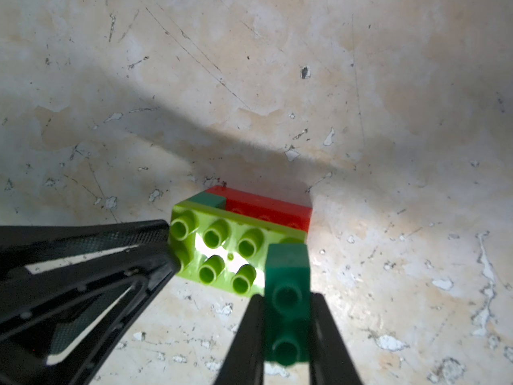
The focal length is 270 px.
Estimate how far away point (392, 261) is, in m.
0.157
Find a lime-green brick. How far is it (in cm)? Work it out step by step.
Pixel: (215, 239)
Edges: (221, 289), (241, 215)
Apparent size = sqrt((241 - 221)^2 + (289 - 215)^2) = 77 px
Real size ≈ 3.3 cm
Distance = focal length * real size / apparent size = 270 * 3.3 / 77 = 11.6 cm
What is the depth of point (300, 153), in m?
0.161
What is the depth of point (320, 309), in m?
0.083
